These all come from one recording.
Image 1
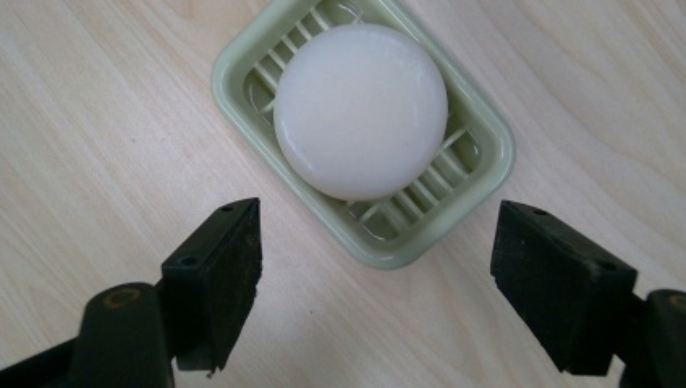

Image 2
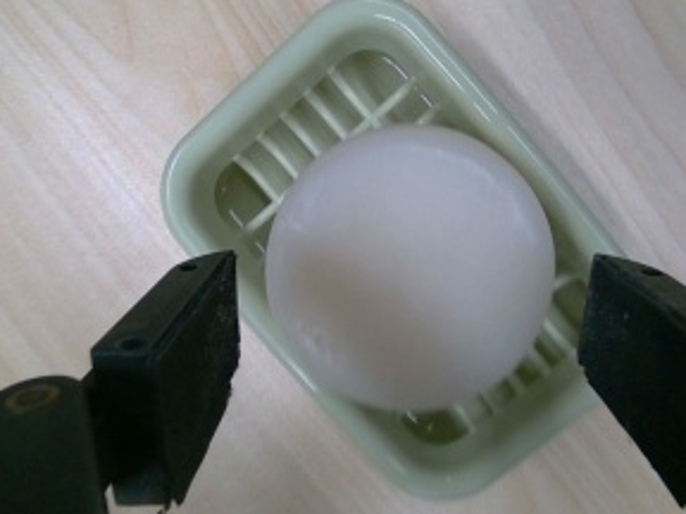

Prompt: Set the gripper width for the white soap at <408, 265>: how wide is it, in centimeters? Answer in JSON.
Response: {"answer_cm": 6.3}

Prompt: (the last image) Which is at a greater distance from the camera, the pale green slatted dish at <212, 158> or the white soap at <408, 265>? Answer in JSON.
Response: {"answer": "pale green slatted dish"}

